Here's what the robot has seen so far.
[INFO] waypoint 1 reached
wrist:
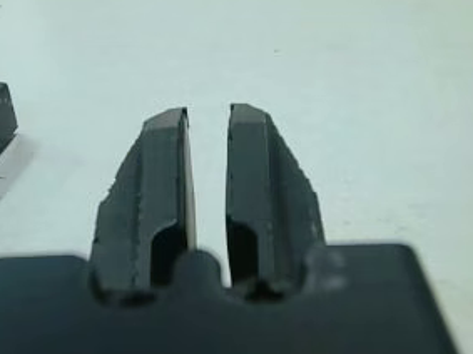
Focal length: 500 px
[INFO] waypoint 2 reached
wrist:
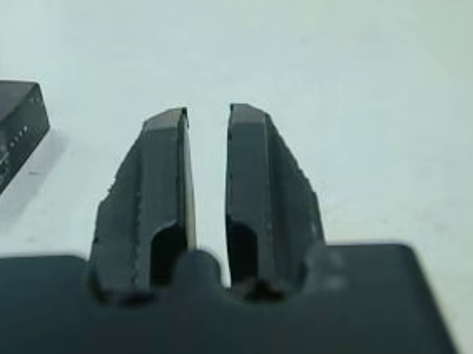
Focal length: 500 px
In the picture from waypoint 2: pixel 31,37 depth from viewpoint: 0.322 metres.
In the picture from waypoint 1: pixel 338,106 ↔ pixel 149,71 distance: 0.114 metres.
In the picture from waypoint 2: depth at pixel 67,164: 0.219 metres.
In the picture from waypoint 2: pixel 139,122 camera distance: 0.245 metres.
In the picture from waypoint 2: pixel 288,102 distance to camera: 0.262 metres.
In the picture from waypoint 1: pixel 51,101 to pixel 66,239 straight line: 0.110 metres.
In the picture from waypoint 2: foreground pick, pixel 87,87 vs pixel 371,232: Pixel 371,232.
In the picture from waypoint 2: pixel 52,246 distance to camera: 0.182 metres.
